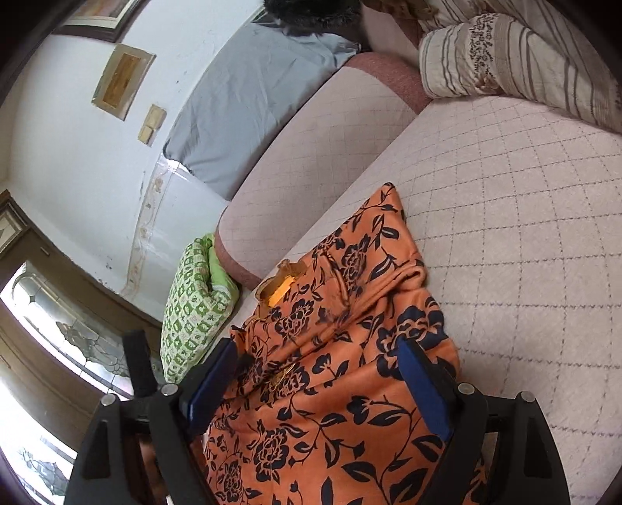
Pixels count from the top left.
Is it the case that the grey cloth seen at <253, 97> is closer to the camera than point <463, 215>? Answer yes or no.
no
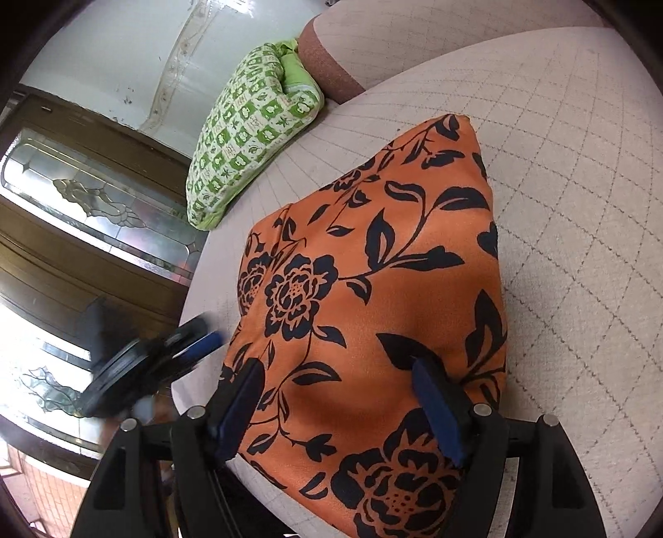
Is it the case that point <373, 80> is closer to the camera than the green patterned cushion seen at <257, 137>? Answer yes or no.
yes
